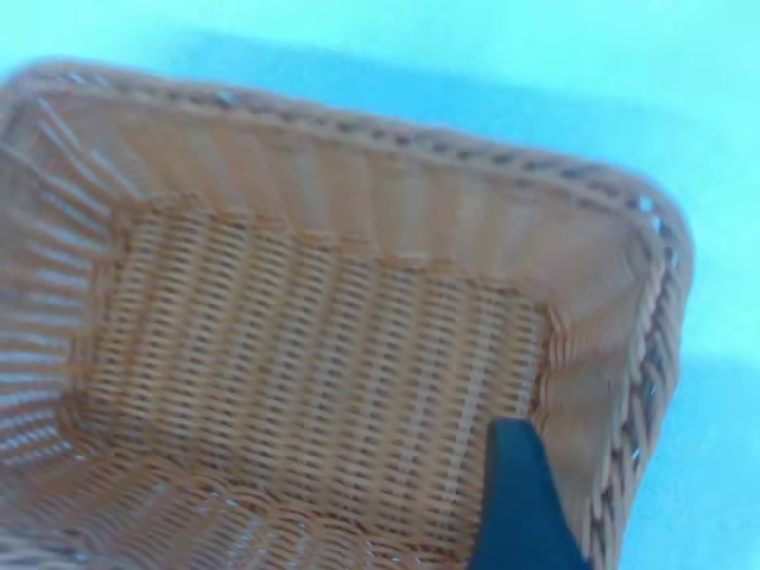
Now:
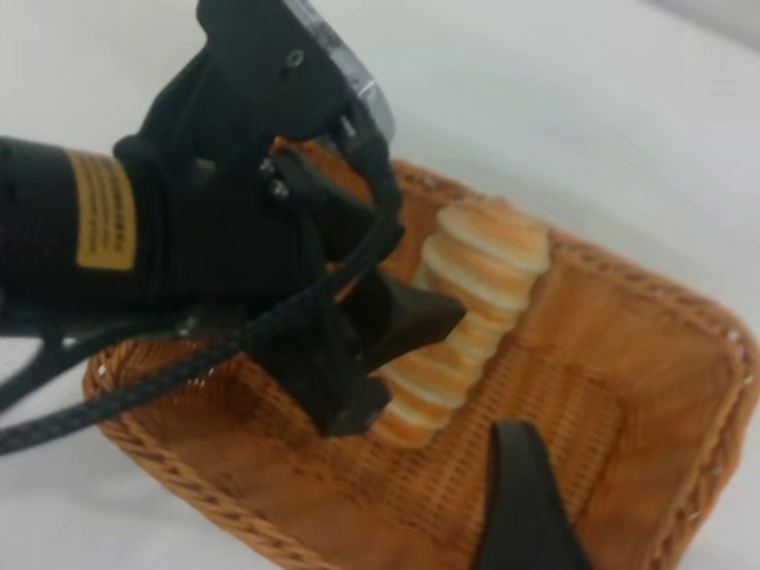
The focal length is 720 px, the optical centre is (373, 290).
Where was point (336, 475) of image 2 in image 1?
[229, 481]
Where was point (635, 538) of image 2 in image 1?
[573, 491]
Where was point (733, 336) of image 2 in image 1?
[645, 205]
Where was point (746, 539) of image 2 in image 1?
[725, 434]
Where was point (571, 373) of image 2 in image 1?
[476, 288]
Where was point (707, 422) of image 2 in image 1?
[631, 324]
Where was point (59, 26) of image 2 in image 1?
out of view
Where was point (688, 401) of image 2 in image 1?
[609, 297]
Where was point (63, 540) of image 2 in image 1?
out of view
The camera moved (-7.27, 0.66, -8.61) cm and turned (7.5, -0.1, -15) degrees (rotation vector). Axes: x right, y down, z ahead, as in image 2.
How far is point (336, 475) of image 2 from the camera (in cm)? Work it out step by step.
In image 1: (229, 481)
Lens distortion: small
Without the rotation = (229, 481) rotated by (-7.5, 0.1, 15) degrees = (165, 538)
Shift in x = 165 - 336 = -171 px
Pixels from centre = 165 - 373 = -208 px
Depth = (focal length * move right - pixels from centre * move ahead) / shift = (720 * (-7.27) - (-208) * (-8.61)) / (-171) = (-5234.4 - 1790.88) / (-171) = -7025.28 / (-171) = 41.1 cm
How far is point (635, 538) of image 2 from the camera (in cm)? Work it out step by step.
In image 1: (573, 491)
Lens distortion: small
Without the rotation = (573, 491) rotated by (-7.5, 0.1, 15) degrees = (510, 645)
Shift in x = 510 - 635 = -125 px
Pixels from centre = 510 - 373 = 137 px
Depth = (focal length * move right - pixels from centre * move ahead) / shift = (720 * (-7.27) - 137 * (-8.61)) / (-125) = (-5234.4 - (-1179.57)) / (-125) = -4054.83 / (-125) = 32.4 cm
